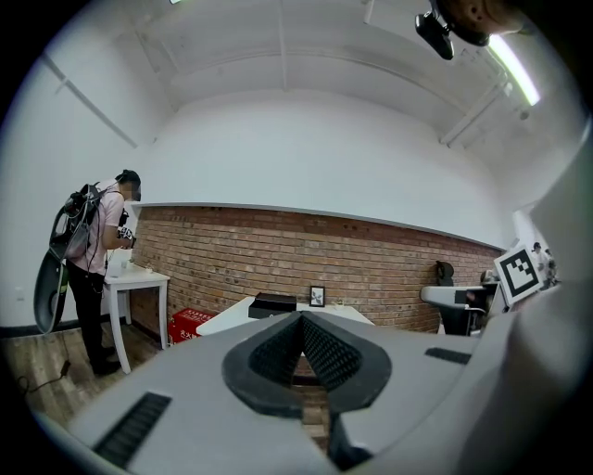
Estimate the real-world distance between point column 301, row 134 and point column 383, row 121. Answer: 94.9 cm
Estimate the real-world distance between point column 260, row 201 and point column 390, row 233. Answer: 110.3 cm
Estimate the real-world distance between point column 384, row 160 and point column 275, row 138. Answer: 99.9 cm
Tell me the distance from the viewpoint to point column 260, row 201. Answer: 98.1 cm
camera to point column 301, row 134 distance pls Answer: 108.8 cm
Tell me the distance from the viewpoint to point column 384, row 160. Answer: 104.0 cm
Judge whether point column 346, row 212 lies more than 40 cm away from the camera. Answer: yep
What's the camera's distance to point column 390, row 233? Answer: 108.6 cm
